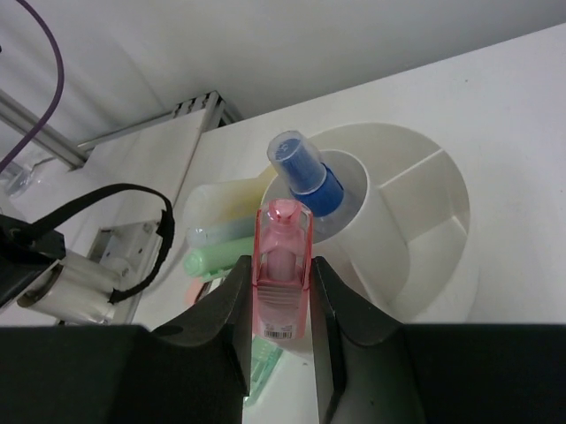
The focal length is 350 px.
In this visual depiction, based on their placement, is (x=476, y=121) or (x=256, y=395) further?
(x=476, y=121)

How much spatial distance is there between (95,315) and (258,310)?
0.989 feet

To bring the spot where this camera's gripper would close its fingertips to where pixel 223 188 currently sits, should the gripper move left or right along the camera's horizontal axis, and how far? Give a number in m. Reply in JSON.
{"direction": "left", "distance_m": 0.034}

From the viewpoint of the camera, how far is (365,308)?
91 mm

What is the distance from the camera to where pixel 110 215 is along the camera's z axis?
485 millimetres

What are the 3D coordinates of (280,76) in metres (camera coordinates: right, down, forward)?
(-0.013, -0.210, 0.519)

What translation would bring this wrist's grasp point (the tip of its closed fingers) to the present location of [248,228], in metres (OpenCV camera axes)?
(-0.022, -0.014, 0.056)

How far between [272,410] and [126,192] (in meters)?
0.378

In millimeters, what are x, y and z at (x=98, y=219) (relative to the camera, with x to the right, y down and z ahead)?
(-275, 5, 497)

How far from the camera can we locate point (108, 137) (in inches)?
25.74

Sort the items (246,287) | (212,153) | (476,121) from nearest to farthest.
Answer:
(246,287) < (476,121) < (212,153)

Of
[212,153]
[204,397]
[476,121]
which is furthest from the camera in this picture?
[212,153]

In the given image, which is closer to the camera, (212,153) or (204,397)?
(204,397)

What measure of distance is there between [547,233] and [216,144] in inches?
14.92

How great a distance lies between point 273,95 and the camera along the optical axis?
55.1 cm

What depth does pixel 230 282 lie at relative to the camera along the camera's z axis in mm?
113

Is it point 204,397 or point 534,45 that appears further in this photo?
point 534,45

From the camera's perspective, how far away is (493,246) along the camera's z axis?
23.9 centimetres

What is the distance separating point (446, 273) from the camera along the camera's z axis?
9.07 inches

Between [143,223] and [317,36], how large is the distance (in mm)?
330

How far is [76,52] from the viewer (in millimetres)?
537

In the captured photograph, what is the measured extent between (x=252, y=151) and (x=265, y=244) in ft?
1.026

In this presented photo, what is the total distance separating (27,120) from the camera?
1.774 feet

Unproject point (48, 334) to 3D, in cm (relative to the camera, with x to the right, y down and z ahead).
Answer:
(-2.3, 1.1, 3.3)

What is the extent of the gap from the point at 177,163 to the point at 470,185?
1.196 feet

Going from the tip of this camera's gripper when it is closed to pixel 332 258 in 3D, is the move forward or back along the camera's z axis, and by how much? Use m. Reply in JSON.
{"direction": "forward", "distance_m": 0.018}

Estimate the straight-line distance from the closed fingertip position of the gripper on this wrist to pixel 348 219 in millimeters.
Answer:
40
